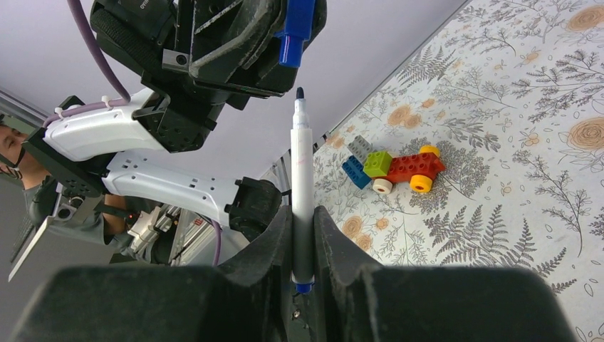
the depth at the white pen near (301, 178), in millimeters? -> I'd say 128 millimeters.
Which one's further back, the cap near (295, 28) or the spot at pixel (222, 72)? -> It's the spot at pixel (222, 72).
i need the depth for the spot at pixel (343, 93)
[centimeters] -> Its depth is about 74.8 centimeters.
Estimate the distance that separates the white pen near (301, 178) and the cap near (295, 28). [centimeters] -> I get 5.8 centimeters.
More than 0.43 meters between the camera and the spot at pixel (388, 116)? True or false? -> True
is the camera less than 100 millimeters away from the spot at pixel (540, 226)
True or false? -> False
